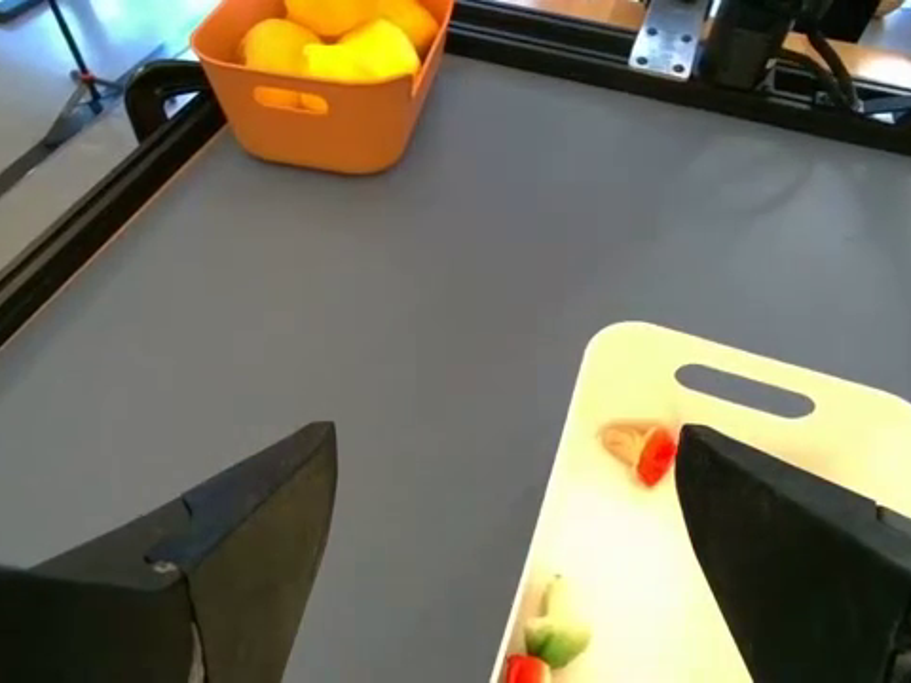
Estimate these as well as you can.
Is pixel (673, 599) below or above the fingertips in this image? Below
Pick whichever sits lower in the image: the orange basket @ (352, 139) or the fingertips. The fingertips
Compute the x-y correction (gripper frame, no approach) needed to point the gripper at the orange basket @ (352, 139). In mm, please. Left: 77 millimeters, up: 47 millimeters
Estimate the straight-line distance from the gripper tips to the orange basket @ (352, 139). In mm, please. Approx. 344 millimeters
